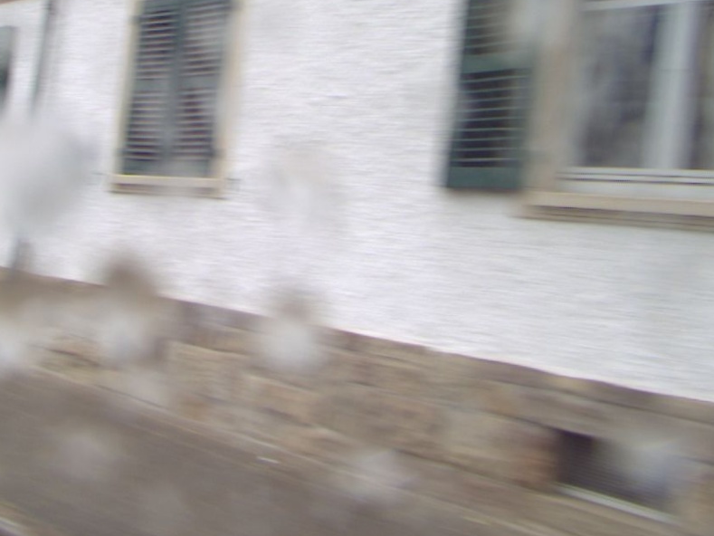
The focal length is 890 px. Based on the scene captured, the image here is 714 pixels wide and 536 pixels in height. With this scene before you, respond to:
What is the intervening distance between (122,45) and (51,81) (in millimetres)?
1125

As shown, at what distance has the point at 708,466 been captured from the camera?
483 centimetres

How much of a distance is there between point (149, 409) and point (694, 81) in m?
4.55

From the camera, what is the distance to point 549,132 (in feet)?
18.1

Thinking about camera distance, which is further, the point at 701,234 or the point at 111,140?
the point at 111,140

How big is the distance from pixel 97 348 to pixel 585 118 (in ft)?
14.9

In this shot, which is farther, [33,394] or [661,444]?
[33,394]

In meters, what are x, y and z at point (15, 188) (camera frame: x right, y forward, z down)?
(-3.55, 8.90, -0.79)

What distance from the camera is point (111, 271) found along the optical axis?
308 inches

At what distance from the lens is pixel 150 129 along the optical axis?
7.63 m

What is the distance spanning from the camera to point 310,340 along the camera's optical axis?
6356mm

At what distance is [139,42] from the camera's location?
7.80 meters

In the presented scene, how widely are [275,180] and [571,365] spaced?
2586mm

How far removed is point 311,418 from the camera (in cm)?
624

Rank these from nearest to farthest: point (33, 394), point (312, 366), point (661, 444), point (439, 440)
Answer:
point (661, 444) → point (439, 440) → point (312, 366) → point (33, 394)

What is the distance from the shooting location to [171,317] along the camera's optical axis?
7224 mm

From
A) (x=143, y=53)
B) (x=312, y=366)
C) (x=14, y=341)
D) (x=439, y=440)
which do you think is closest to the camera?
(x=439, y=440)

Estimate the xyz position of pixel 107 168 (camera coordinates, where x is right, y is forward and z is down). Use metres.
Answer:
(-2.31, 8.02, -0.88)

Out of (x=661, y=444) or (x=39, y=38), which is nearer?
(x=661, y=444)

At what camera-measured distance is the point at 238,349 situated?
6761 millimetres

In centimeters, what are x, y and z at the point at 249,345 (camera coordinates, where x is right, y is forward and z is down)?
(-82, 670, 56)

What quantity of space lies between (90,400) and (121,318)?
736mm

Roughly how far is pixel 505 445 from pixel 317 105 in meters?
2.70
